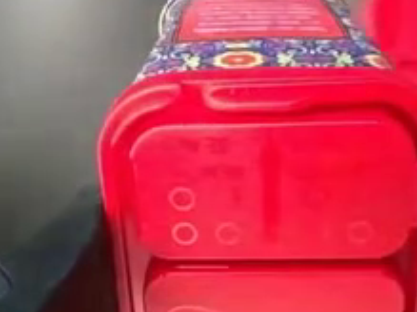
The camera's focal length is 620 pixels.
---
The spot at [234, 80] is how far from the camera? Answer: around 82 mm
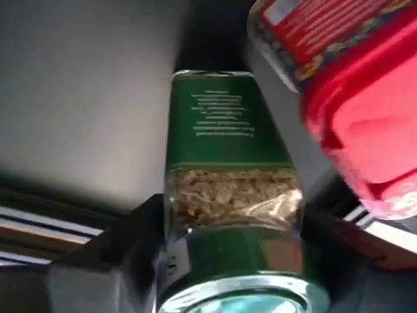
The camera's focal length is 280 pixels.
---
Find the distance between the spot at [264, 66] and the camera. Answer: around 142 mm
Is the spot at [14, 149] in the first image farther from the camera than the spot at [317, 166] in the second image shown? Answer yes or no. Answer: yes
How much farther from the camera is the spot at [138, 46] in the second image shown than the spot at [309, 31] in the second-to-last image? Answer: 27 mm
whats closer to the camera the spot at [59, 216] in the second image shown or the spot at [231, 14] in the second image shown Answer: the spot at [231, 14] in the second image shown
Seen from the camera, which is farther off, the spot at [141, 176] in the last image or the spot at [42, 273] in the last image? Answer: the spot at [141, 176] in the last image
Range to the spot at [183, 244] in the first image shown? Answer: around 89 mm
